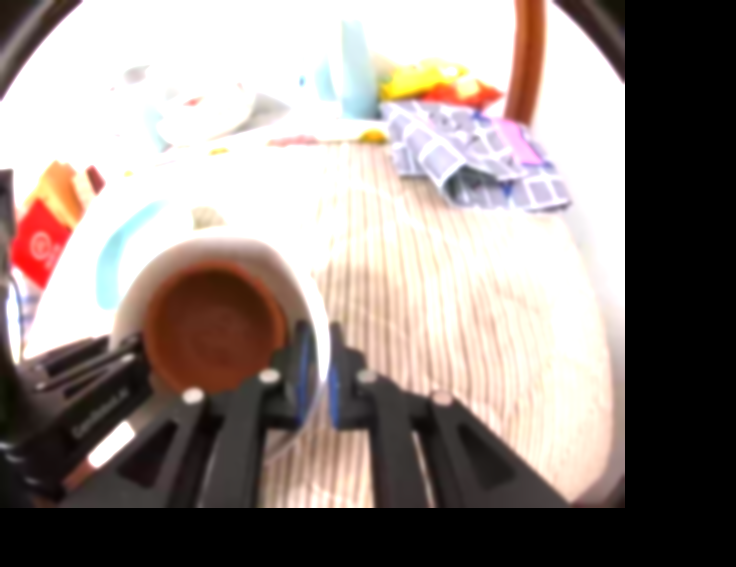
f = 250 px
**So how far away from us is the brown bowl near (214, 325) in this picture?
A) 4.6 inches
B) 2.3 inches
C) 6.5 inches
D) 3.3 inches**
A)

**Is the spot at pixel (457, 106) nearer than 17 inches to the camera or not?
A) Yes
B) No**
A)

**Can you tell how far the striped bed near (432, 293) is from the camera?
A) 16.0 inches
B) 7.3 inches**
B)

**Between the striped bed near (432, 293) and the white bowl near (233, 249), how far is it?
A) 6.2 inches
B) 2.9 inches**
A)

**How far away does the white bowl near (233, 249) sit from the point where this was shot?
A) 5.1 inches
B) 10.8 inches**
A)

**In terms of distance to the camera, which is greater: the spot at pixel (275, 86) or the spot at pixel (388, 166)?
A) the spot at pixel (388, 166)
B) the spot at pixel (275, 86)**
B)

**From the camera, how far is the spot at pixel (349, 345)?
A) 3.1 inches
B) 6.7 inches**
B)

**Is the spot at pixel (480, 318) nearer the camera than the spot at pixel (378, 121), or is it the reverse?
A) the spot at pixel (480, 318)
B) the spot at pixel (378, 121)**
A)

